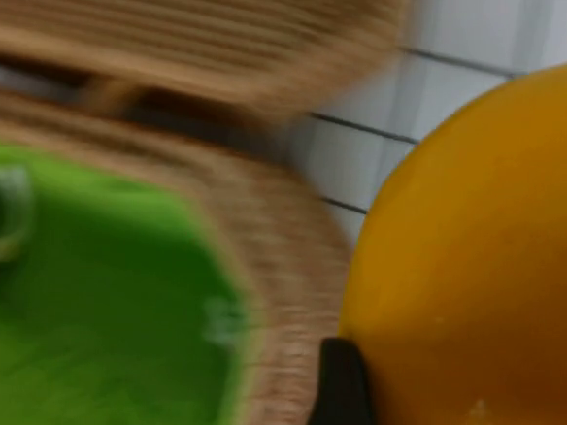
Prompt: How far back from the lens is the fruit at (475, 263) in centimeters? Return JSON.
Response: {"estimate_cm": 9.5}

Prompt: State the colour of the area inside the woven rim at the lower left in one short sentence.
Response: The area inside the woven rim is bright green.

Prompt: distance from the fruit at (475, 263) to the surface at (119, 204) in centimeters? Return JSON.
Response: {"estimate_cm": 28.8}

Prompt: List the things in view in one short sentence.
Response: In view are a large rounded fruit-like item, woven containers, a dark gripper tip and a surface with dark lines.

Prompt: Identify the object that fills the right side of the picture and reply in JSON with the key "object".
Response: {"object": "smooth, rounded fruit-like item"}

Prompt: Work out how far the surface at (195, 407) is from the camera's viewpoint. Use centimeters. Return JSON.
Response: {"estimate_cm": 33.5}

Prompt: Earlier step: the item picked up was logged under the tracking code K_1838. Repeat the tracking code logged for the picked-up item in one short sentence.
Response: The tracking code logged was K_1838.

